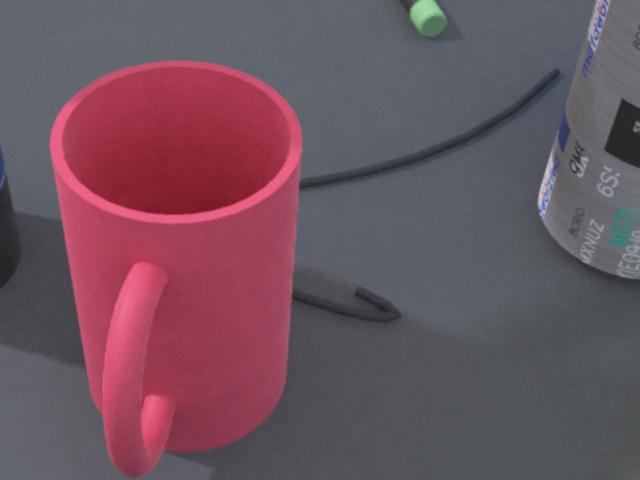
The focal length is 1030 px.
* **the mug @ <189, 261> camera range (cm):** 27
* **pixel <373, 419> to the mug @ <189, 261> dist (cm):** 11
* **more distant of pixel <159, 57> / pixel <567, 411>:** pixel <159, 57>
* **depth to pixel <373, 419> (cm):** 35
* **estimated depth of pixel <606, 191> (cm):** 37
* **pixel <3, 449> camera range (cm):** 33
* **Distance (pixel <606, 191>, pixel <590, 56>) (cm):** 5
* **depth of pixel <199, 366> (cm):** 30
